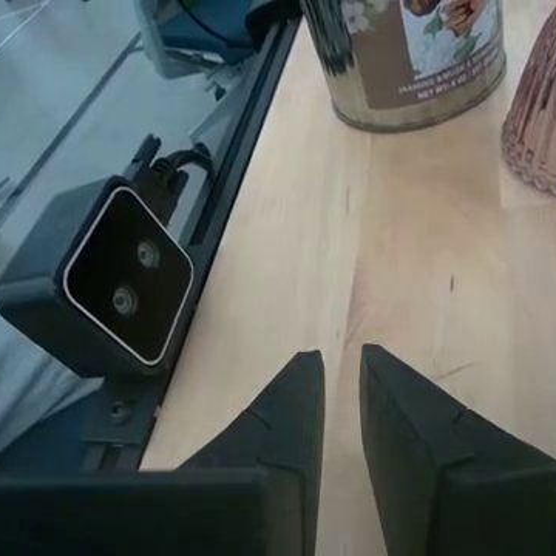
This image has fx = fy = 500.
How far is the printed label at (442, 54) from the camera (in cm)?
19.8
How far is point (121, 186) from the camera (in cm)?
14.9
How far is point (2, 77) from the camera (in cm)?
313.9
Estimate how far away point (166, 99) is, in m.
2.129
